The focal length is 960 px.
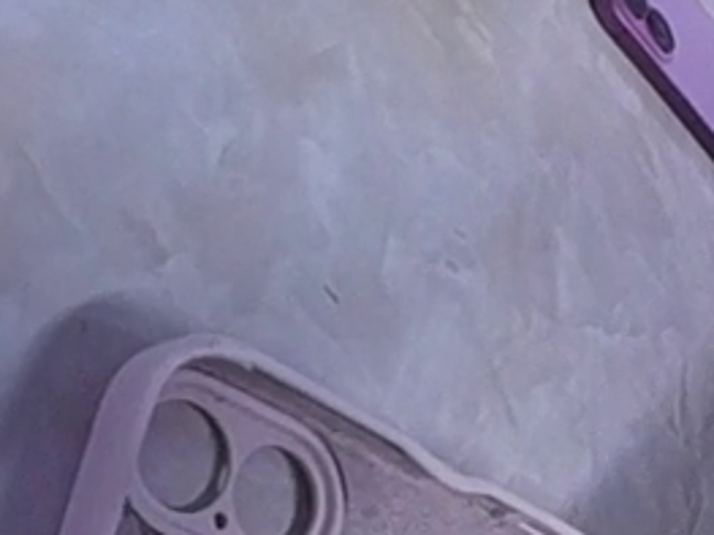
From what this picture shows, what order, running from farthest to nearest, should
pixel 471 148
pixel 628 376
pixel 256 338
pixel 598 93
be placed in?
pixel 598 93 → pixel 628 376 → pixel 471 148 → pixel 256 338

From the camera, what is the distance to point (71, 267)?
13.3 cm

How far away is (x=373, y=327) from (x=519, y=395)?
4.6 cm

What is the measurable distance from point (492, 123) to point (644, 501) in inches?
4.03

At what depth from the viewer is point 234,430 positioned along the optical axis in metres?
0.145

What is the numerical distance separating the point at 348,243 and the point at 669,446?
0.413ft

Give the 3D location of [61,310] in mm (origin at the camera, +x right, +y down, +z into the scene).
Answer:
(-41, 6, 130)

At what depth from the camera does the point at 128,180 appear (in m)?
0.144

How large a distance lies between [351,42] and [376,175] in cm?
3.0

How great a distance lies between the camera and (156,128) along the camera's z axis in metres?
0.151

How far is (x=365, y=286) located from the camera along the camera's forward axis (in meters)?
0.177

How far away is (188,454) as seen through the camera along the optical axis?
0.452 ft

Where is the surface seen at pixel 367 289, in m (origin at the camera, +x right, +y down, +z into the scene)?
(0.002, 0.004, 0.177)

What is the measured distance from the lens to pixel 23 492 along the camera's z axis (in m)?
0.117

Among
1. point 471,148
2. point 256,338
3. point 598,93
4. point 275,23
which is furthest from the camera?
point 598,93

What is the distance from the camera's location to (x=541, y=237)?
0.749 ft

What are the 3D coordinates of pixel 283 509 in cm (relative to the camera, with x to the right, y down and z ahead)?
(-1.1, 3.8, 14.8)

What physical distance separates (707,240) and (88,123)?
0.232m

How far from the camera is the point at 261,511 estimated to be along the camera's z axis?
14.5 cm

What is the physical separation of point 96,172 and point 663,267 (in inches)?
7.48

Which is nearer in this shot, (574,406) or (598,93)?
(574,406)

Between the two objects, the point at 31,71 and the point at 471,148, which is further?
the point at 471,148

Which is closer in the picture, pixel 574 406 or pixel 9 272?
pixel 9 272
